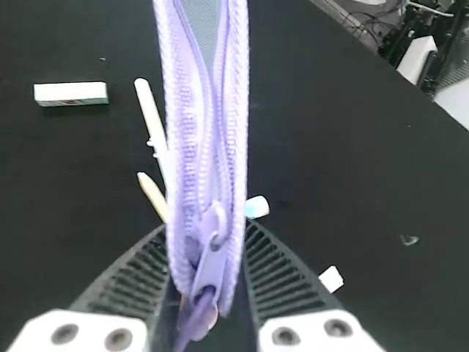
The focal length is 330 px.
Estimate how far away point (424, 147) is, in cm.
41.8
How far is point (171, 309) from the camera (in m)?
0.096
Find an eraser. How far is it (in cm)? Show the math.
Pixel: (70, 92)
Edges: (70, 83), (71, 105)
Size in the image = √((71 - 70)² + (105 - 83)²) = 22 px
Actual size ≈ 2.2 cm
Depth = focal length × actual size / size in the image = 330 × 2.2 / 22 = 33.0 cm
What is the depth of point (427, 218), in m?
0.399
